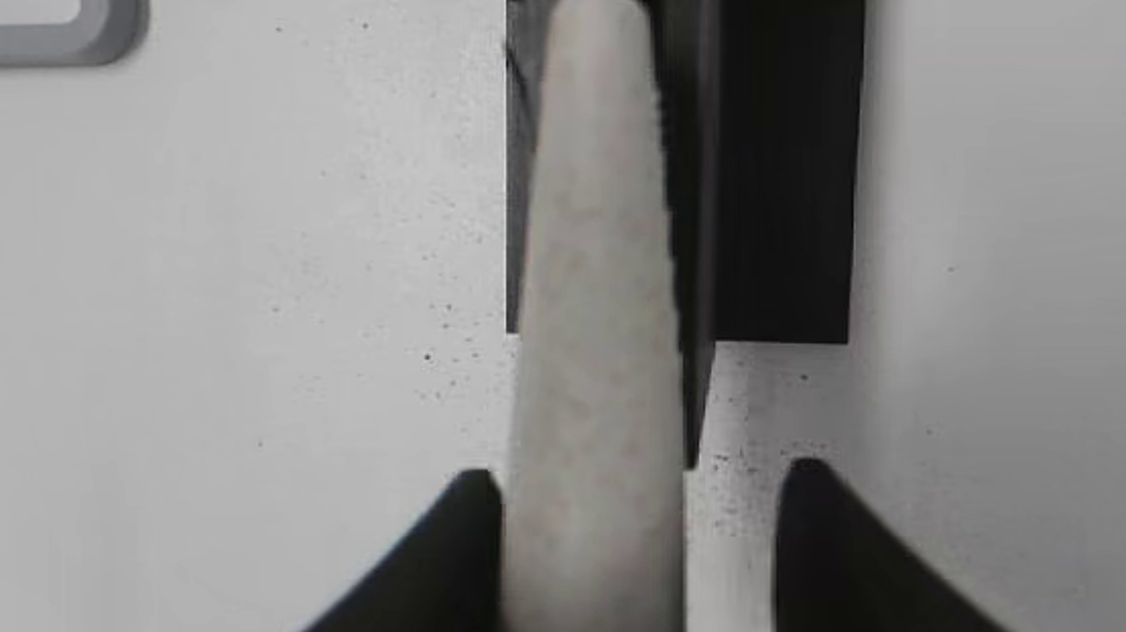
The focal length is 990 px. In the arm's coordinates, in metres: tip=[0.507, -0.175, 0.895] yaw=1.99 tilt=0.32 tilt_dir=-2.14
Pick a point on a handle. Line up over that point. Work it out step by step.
Handle: at (594, 397)
Where the gripper would land: (644, 545)
Gap right in the image ≈ 0.002 m
Gap up in the image ≈ 0.026 m
Image right, in the arm's axes = (cos(yaw), sin(yaw)) = (cos(1.99), sin(1.99)) = (-0.407, 0.913)
Image up, in the arm's axes = (-sin(yaw), cos(yaw)) = (-0.913, -0.407)
Move = gap right * image right + gap up * image up = 0.002 * (-0.407, 0.913) + 0.026 * (-0.913, -0.407) = (-0.025, -0.009) m
Target = tip + move = (0.507, -0.175) + (-0.025, -0.009) = (0.482, -0.184) m
Length of the move = sqrt((-0.025)^2 + (-0.009)^2) = 0.027 m
Lined up before moving (within 0.02 m)? 0.027 >= 0.02, so no
